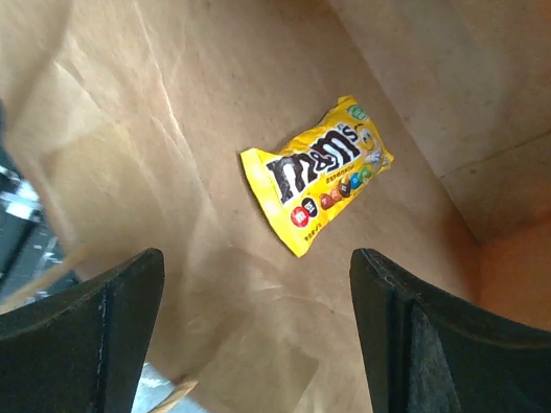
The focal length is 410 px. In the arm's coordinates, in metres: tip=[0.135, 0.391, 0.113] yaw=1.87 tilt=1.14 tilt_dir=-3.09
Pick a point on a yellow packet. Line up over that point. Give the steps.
Yellow packet: pixel (316, 173)
Going straight down, the gripper lands at: (207, 263)
Error right in the image ≈ 0.066 m
Error up in the image ≈ 0.055 m
Image right, in the arm's axes = (cos(yaw), sin(yaw)) = (cos(1.87), sin(1.87)) = (-0.295, 0.956)
Image up, in the arm's axes = (-sin(yaw), cos(yaw)) = (-0.956, -0.295)
Move = error right × image right + error up × image up = 0.066 × (-0.295, 0.956) + 0.055 × (-0.956, -0.295) = (-0.072, 0.047) m
Target = tip + move = (0.135, 0.391) + (-0.072, 0.047) = (0.063, 0.438) m
Distance to move = √((-0.072)² + 0.047²) = 0.086 m
Lined up before moving (within 0.02 m)? 0.086 ≥ 0.02, so no
